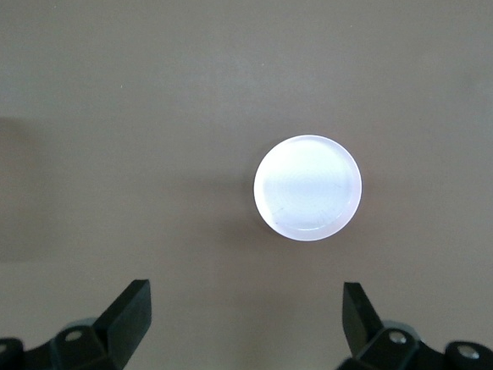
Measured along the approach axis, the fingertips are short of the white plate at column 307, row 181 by 409 millimeters.
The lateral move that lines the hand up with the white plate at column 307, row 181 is 78 millimeters right.
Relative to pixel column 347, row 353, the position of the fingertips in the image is higher.
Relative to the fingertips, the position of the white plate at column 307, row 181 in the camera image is higher.
